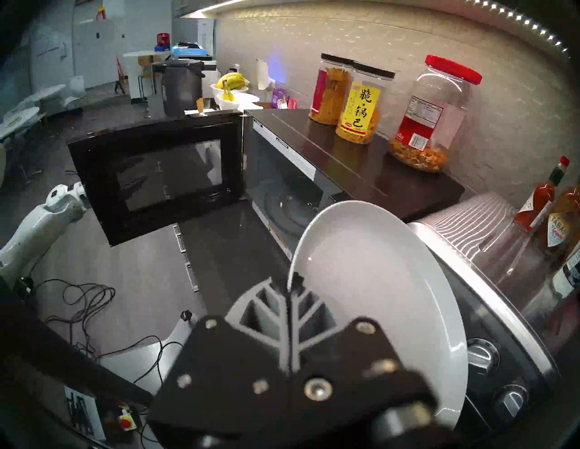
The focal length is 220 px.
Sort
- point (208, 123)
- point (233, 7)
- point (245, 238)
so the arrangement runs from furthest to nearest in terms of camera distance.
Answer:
point (233, 7)
point (245, 238)
point (208, 123)

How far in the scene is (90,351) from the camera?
912 millimetres

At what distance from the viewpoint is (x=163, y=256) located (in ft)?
4.99

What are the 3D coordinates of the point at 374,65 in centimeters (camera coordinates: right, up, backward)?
(26.3, 46.5, -60.2)

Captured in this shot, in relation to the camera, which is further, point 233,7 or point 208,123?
point 233,7

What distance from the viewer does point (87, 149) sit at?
38.2cm

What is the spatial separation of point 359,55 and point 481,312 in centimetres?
75.9

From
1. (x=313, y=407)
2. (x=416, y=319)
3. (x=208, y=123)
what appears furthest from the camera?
(x=208, y=123)

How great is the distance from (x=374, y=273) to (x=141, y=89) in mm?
5156

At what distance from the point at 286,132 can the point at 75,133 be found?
13.749 feet

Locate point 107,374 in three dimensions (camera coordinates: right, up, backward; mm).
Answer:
(-563, -487, -541)

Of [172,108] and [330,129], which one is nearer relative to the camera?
[330,129]

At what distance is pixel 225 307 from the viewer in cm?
48.6

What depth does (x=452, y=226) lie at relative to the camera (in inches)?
9.68

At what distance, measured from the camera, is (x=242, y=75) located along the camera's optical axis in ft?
4.41

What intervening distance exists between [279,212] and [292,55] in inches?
28.92

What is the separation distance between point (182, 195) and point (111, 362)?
3.392 ft

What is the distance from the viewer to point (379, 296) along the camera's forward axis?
184 millimetres

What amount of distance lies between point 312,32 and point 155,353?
1623mm

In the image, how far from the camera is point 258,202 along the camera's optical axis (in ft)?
2.33

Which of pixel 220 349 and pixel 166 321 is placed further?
pixel 166 321

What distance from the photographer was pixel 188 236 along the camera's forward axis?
624mm

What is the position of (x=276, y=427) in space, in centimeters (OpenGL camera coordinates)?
(-0.2, -4.5, -4.1)
